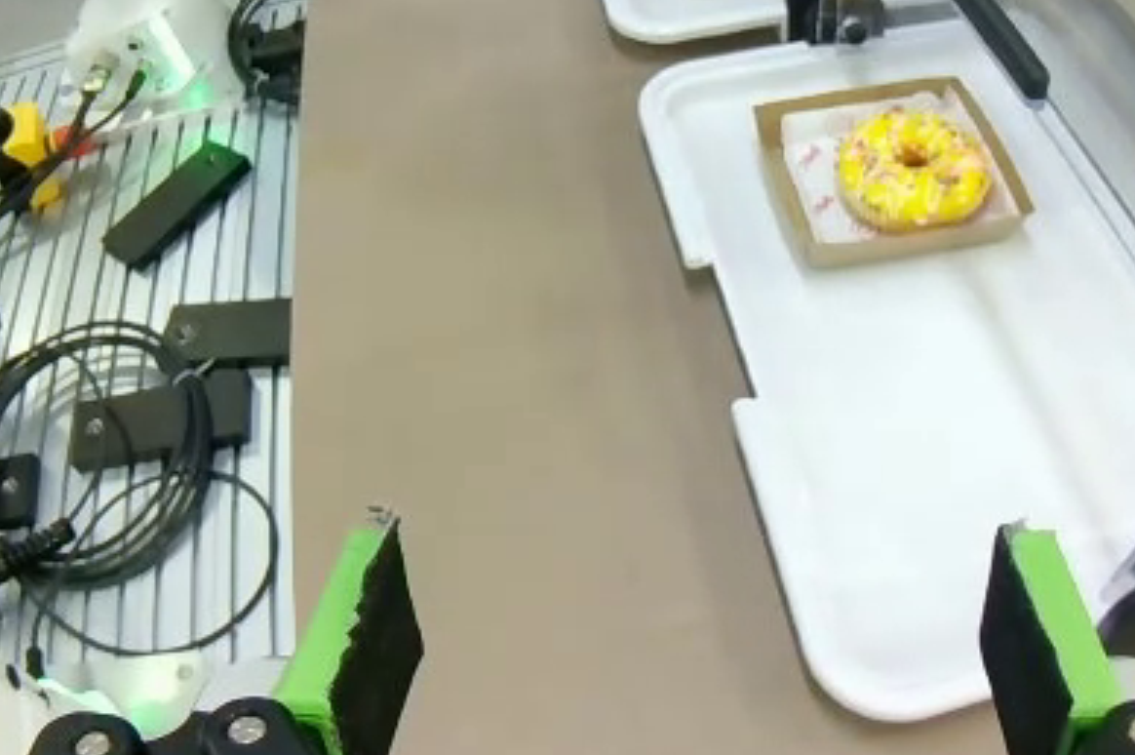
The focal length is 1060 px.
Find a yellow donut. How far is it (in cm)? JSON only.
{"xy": [911, 171], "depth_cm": 62.6}
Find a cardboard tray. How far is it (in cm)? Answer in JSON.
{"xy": [975, 232], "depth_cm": 60.4}
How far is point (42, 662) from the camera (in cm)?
58.0
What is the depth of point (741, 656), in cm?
46.6
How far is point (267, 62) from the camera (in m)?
1.027
